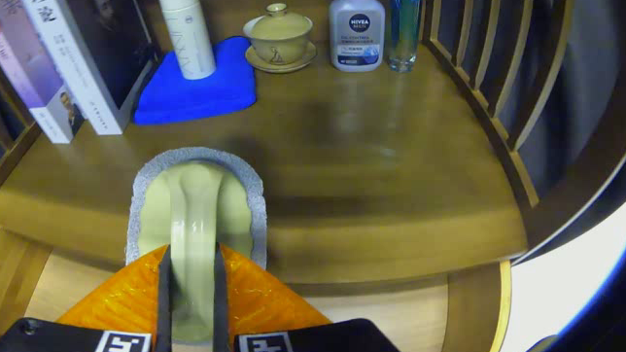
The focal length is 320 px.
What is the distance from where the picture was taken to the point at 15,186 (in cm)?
24.1

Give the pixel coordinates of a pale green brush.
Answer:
[193,202]

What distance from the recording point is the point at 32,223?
0.218 metres

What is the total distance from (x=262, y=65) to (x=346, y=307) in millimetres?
333

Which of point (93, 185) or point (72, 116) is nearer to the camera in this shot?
point (93, 185)

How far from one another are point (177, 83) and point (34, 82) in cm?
16.8

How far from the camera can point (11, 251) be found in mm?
236

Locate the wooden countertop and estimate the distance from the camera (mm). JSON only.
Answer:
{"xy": [379, 158], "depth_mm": 285}

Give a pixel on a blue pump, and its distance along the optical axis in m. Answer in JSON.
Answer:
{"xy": [354, 27], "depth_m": 0.319}

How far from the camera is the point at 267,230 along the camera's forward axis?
0.783ft

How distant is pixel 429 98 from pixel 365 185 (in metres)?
0.157

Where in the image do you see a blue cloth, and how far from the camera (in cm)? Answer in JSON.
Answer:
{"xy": [193, 95], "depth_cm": 31.4}

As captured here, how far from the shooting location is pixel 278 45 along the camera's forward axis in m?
0.327

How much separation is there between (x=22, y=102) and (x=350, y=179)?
1.280 ft

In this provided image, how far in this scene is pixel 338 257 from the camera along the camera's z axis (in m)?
0.225

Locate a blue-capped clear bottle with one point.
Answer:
(405, 17)

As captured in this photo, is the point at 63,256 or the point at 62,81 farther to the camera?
the point at 63,256

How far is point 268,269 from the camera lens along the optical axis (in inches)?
8.59

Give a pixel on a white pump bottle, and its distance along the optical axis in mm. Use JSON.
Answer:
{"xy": [186, 22], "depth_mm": 283}

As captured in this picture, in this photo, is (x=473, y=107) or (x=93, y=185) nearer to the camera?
(x=93, y=185)

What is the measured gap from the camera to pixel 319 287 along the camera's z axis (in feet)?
0.720

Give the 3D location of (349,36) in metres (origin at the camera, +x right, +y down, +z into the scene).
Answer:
(0.051, -0.173, 0.328)

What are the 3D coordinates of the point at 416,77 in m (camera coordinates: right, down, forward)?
(0.138, -0.129, 0.369)
